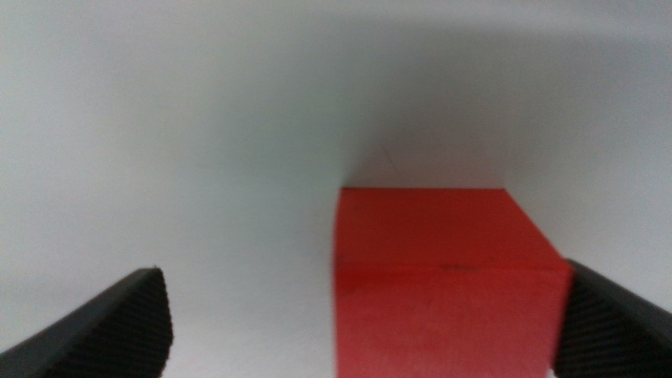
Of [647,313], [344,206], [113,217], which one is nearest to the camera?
[647,313]

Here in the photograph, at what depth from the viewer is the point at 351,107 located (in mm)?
136

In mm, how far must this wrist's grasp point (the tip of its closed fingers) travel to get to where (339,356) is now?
12

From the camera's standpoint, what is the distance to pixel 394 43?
13.1 centimetres

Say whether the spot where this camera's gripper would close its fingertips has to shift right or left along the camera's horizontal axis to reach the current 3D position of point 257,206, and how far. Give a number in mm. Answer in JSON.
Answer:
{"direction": "left", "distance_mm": 29}

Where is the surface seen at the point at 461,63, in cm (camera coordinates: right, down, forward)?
(3.6, -3.5, 13.1)

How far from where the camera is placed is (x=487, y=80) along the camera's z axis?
0.132 metres

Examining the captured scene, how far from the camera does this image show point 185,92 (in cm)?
13.5

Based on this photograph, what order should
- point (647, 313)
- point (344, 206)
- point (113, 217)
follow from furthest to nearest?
point (113, 217) > point (344, 206) > point (647, 313)

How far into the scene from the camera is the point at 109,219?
0.506 ft

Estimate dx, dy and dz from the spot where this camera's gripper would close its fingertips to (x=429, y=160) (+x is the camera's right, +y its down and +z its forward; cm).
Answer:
(2.2, -4.1, 2.1)

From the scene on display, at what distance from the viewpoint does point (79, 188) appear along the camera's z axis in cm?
15.1

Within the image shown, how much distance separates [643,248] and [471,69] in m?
0.082

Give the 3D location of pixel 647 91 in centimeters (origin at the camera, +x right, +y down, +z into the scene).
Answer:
(8.9, -2.8, 13.3)

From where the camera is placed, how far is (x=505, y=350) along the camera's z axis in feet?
0.316

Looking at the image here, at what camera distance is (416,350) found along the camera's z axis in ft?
0.355

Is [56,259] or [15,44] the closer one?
[15,44]

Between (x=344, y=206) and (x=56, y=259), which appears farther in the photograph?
(x=56, y=259)

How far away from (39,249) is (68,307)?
0.023 meters

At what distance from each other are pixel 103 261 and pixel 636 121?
0.171 metres

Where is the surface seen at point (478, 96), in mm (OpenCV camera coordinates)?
(42, -27, 133)

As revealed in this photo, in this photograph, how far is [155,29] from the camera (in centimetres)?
12.8

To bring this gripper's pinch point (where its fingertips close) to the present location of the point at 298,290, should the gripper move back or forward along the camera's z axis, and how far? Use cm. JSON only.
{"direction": "forward", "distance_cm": 3.8}

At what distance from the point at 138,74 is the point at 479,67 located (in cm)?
9.5

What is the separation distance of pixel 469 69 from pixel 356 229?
0.055 meters

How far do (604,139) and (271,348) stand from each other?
0.127 metres

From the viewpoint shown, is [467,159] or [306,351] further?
[306,351]
